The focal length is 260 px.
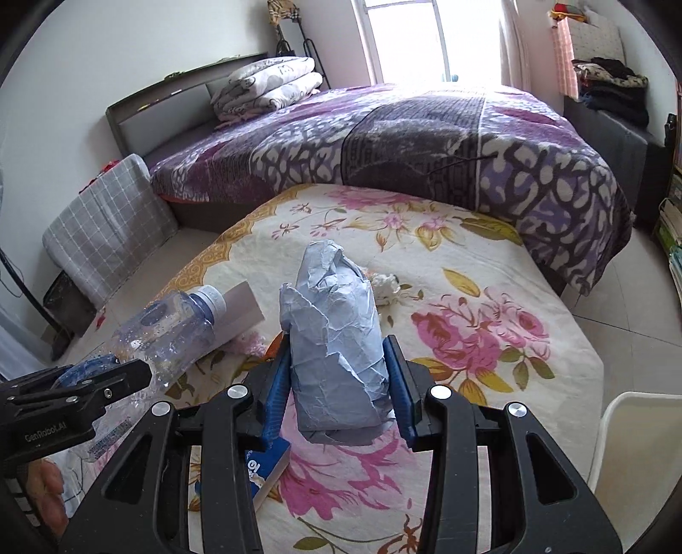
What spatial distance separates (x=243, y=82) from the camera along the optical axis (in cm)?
118.4

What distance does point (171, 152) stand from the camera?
4.339ft

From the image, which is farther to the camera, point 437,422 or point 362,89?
point 362,89

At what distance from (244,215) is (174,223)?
715mm

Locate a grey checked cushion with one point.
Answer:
(107,230)

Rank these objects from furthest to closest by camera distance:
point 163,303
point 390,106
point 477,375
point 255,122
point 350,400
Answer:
point 255,122 → point 390,106 → point 477,375 → point 163,303 → point 350,400

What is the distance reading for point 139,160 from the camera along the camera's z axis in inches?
36.50

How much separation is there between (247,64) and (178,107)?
0.790 metres

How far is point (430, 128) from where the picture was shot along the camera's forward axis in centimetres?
40.8

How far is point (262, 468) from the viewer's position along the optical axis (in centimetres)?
16.2

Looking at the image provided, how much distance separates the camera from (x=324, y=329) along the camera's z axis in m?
0.100

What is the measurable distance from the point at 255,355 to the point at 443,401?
0.767ft

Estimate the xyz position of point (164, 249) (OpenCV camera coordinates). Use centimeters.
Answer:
(-90.2, -15.0, 112.4)

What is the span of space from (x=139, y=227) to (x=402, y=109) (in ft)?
4.184

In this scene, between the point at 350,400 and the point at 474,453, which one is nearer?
the point at 474,453

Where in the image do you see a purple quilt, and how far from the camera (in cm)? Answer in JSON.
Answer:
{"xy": [426, 141], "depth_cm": 39.8}

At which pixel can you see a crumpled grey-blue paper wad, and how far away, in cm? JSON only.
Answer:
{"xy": [337, 337], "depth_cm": 10.1}

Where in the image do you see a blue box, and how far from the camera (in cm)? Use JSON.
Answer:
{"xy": [267, 473], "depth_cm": 15.7}

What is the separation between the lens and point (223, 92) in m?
1.277

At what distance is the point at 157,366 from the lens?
0.459ft

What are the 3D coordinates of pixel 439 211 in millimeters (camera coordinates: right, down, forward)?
(150, -102, 371)
